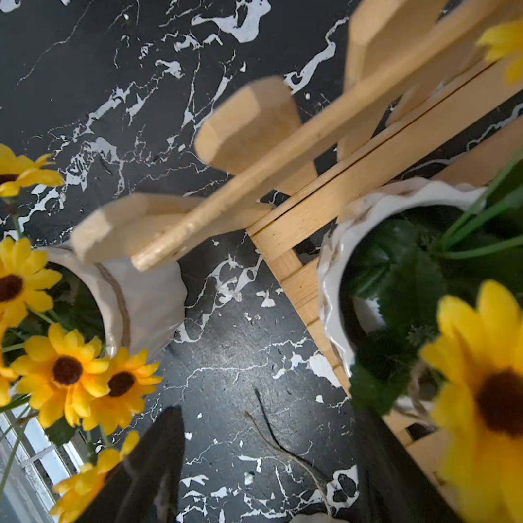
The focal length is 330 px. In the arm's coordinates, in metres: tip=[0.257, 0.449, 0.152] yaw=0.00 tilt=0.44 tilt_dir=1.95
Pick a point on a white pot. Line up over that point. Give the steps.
White pot: pixel (138, 299)
Spot straight below the gripper: (302, 309)
Offset right in the image ≈ -0.094 m
Offset up in the image ≈ 0.010 m
Image right, in the arm's axes = (cos(yaw), sin(yaw)) = (cos(0.00), sin(0.00)) = (1.000, 0.000)
Image up, in the arm's axes = (-sin(yaw), cos(yaw)) = (0.000, 1.000)
Move = offset right × image right + offset up × image up = -0.094 × (1.000, 0.000) + 0.010 × (0.000, 1.000) = (-0.094, 0.010) m
Target = tip + move = (0.257, 0.449) + (-0.094, 0.010) = (0.163, 0.459) m
Length of the move = √((-0.094)² + 0.010²) = 0.095 m
Lined up already (within 0.02 m)? 0.095 ≥ 0.02, so no
